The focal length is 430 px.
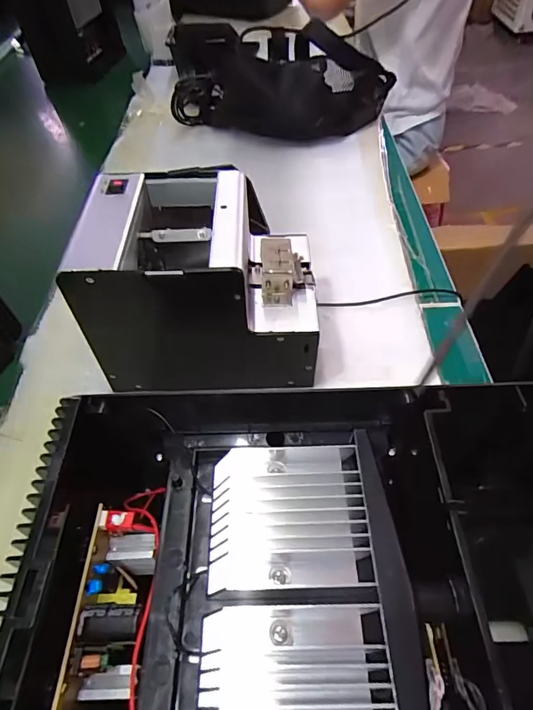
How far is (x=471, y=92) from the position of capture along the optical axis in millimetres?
2326

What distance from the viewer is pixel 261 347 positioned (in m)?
0.348

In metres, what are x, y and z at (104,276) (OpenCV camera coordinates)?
(-0.107, -0.052, 0.286)

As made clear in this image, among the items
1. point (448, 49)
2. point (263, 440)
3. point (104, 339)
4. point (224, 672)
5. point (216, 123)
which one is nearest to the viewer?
point (224, 672)

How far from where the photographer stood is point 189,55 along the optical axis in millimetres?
812

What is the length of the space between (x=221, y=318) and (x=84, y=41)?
943mm

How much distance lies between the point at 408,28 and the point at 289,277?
90.4cm

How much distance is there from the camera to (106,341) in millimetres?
334

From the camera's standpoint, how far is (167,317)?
319 mm

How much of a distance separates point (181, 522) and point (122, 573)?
46mm

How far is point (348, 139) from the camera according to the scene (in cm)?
66.3

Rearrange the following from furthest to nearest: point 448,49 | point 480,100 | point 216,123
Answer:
1. point 480,100
2. point 448,49
3. point 216,123

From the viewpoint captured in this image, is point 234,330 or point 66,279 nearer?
point 66,279

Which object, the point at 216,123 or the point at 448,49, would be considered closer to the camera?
the point at 216,123

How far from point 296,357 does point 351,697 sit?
8.85 inches

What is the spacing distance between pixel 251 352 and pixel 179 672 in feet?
0.717

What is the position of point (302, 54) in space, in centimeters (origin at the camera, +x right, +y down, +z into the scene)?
(5.4, -44.7, 64.3)

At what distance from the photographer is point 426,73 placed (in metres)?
1.031

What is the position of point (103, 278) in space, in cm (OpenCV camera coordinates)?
(-10.8, -5.1, 28.7)

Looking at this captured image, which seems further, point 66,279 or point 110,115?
point 110,115

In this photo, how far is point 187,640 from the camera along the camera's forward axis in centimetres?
19.3

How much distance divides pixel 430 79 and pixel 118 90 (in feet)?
2.440

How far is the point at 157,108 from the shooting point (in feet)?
2.471
